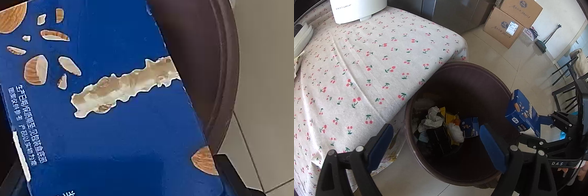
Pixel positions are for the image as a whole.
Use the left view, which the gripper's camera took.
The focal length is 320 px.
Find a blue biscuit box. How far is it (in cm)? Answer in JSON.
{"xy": [101, 88], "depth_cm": 10.2}
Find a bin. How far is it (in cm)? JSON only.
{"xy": [225, 36], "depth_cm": 17.3}
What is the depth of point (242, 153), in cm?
42.2
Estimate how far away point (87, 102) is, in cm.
10.0
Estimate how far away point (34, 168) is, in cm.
9.1
